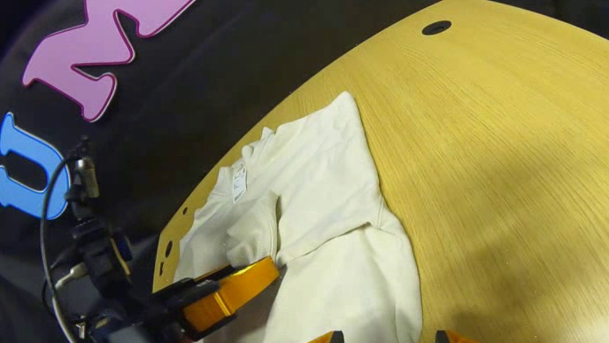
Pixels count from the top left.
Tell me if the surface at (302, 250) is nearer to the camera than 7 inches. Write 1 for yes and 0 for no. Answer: 0
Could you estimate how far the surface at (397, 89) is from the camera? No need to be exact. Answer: Roughly 14 inches
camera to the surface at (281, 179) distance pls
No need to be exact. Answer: Roughly 16 inches
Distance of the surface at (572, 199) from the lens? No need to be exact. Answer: Roughly 5 inches
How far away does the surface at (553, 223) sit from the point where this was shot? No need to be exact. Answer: Roughly 5 inches
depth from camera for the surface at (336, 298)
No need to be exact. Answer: Roughly 9 inches
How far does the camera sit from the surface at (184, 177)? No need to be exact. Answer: Roughly 28 inches
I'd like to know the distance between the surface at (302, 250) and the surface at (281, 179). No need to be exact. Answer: Roughly 6 inches
